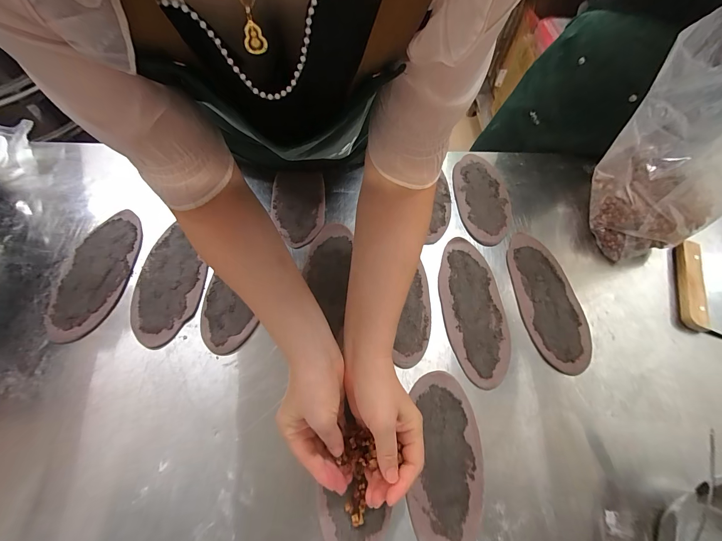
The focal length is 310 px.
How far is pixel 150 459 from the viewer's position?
13.68 inches

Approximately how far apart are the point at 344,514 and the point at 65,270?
1.606 ft

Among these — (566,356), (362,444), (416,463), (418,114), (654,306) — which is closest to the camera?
(418,114)

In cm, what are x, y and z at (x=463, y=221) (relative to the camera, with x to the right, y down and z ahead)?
(16.9, -8.1, 51.2)

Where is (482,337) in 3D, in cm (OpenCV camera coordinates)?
(16.6, 9.1, 42.6)

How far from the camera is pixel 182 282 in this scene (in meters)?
0.44

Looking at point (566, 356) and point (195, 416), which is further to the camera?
point (566, 356)

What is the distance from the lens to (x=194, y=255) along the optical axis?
1.503 feet

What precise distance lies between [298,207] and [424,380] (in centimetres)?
32.1

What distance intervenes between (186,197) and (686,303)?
2.200ft

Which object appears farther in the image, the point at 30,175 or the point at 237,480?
the point at 30,175

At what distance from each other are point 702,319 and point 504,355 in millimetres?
289

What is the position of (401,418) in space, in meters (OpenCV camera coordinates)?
(0.040, 0.145, 0.307)

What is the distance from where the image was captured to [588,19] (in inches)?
19.23

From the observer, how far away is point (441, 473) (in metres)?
0.35

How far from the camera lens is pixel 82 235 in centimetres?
47.0

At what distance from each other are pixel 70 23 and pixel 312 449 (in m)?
0.37

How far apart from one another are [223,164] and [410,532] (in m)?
0.43

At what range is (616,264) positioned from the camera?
0.49 meters

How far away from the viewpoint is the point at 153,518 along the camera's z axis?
324mm

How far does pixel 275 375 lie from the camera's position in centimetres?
40.0

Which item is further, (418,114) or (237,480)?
(237,480)

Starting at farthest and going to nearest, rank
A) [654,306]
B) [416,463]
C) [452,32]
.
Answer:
[654,306] → [416,463] → [452,32]
